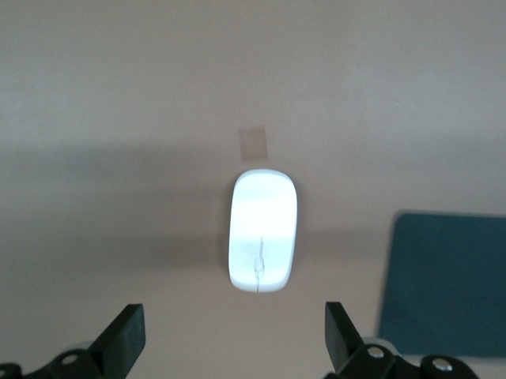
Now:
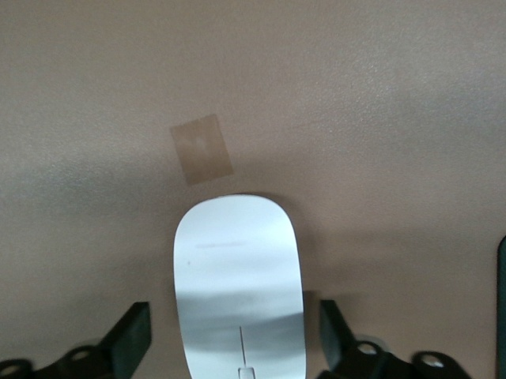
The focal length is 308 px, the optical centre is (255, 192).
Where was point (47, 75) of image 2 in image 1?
[174, 86]
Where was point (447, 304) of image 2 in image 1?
[364, 248]
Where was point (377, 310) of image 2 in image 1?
[328, 246]
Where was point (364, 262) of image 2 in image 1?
[326, 218]
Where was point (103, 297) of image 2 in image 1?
[178, 217]
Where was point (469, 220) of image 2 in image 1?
[382, 205]
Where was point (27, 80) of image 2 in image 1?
[162, 87]
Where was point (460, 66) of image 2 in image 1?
[390, 126]
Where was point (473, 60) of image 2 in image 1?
[396, 124]
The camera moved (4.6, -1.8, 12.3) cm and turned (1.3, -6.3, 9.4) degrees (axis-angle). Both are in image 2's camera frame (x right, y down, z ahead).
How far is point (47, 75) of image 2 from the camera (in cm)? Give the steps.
In image 1: (174, 86)
Lens distortion: small
With the camera's turn undone = (174, 86) rotated by (-1.3, 6.3, -9.4) degrees = (195, 108)
Disparity in x = 195 - 47 = 148 px
Pixels from centre = 195 - 255 = -60 px
Depth = (focal length × move right - pixels from centre × move ahead) / disparity = (308 × 4.6 - (-60) × 12.3) / 148 = (1416.8 - (-738)) / 148 = 2154.8 / 148 = 14.6 cm
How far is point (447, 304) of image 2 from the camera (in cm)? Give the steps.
In image 1: (364, 248)
Lens distortion: small
With the camera's turn undone = (364, 248) rotated by (-1.3, 6.3, -9.4) degrees = (413, 236)
Disparity in y = 236 - 304 = -68 px
Pixels from centre = 236 - 192 = 44 px
Depth = (focal length × move down - pixels from centre × move ahead) / disparity = (308 × (-1.8) - 44 × 12.3) / (-68) = (-554.4 - 541.2) / (-68) = -1095.6 / (-68) = 16.1 cm
